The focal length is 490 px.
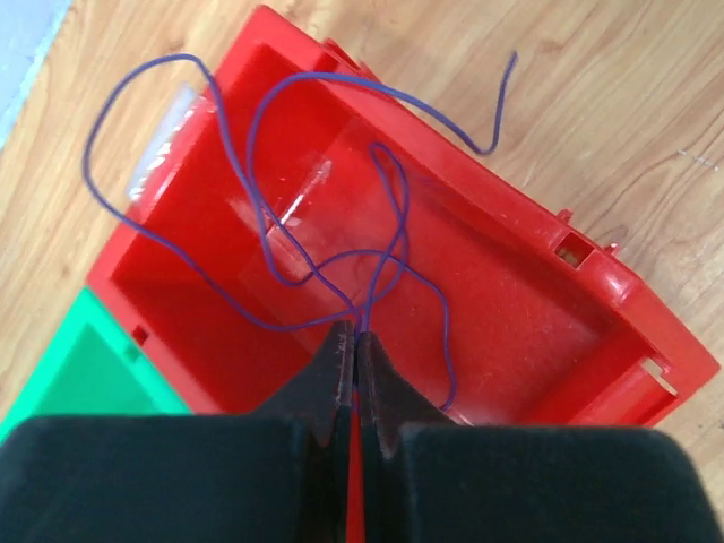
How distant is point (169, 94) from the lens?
268mm

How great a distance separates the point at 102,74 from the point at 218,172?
0.553 ft

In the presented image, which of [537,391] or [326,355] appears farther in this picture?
[537,391]

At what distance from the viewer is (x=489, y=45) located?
0.205 metres

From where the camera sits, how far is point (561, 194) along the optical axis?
0.194m

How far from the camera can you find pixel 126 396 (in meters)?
0.187

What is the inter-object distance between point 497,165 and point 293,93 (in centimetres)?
8.8

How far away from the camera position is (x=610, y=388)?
0.490 feet

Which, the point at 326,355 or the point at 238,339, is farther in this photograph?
the point at 238,339

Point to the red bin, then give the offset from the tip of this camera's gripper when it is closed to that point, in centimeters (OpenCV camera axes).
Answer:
(505, 204), offset (3.9, -3.8, -2.2)

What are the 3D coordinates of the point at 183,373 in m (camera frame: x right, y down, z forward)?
(-0.061, 0.035, 0.165)

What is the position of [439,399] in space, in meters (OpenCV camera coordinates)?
(0.033, 0.055, 0.210)

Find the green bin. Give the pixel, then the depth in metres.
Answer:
(86, 362), 0.188 metres

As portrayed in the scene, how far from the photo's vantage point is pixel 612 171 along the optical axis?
18.8 cm

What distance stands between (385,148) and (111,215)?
0.565 ft

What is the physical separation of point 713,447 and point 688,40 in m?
0.149

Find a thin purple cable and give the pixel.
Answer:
(364, 308)

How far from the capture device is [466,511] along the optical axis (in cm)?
3.1

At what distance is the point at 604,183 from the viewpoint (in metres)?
0.189
